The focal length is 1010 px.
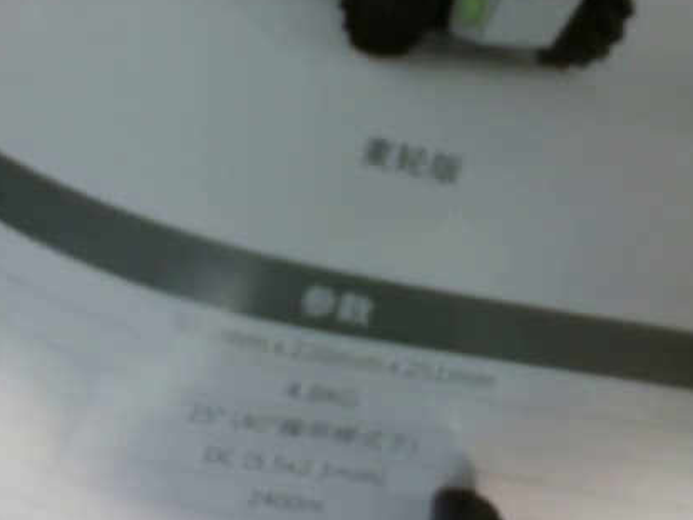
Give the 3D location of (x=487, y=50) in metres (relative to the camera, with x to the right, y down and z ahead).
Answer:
(0.017, -0.025, 0.122)

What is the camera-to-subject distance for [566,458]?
128mm

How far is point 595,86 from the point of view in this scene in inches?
4.71

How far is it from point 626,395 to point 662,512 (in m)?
0.016

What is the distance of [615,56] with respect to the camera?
119 mm

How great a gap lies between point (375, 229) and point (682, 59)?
0.040m

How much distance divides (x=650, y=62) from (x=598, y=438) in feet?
0.149

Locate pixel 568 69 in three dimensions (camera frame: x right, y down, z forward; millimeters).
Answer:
(26, -22, 120)

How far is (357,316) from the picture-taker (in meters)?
0.129

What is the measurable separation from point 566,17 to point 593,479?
0.056m

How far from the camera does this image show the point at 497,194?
0.123 m

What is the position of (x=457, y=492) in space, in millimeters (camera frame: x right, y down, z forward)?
(12, 25, 111)

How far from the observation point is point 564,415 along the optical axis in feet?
0.418

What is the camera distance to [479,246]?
125mm

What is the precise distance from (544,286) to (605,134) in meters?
0.019

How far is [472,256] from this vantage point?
0.125 meters

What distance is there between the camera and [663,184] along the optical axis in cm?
11.9
